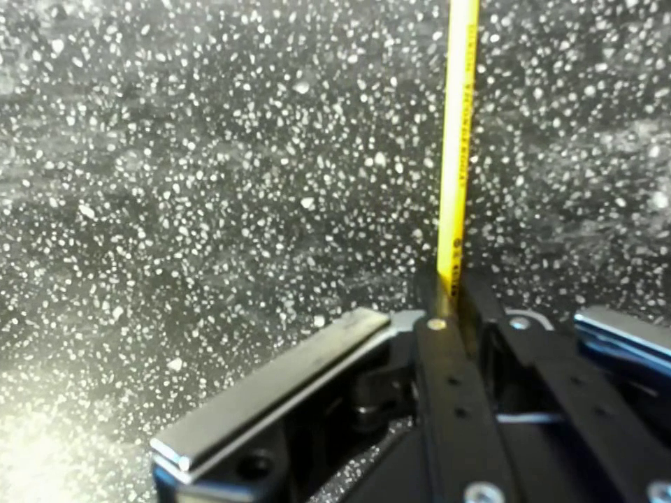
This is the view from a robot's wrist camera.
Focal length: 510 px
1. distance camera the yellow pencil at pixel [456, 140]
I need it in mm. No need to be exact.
150
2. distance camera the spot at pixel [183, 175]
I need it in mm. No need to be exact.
164
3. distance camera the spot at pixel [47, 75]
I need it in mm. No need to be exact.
158
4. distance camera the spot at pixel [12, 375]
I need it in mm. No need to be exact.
198
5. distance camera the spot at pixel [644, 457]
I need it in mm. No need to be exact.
71
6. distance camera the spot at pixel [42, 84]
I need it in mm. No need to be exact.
159
